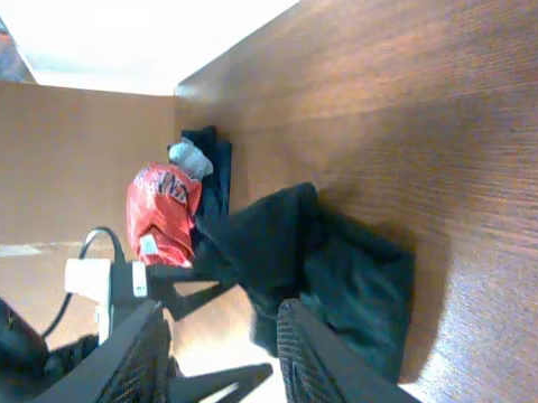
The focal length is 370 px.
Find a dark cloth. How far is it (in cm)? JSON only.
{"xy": [288, 247], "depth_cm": 37.1}
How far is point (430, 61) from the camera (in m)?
0.280
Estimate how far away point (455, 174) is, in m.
0.266
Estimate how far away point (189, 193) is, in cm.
65.5
